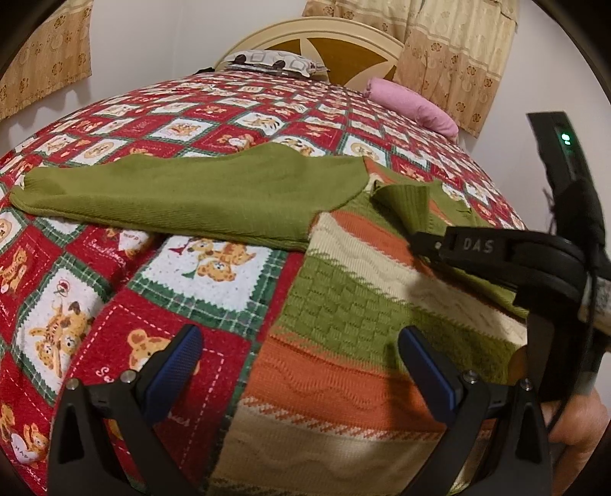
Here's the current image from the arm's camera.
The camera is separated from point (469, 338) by 13.0cm.
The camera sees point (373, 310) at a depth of 12.3cm.
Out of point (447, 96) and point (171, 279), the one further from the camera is point (447, 96).
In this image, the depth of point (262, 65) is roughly 98.3cm.
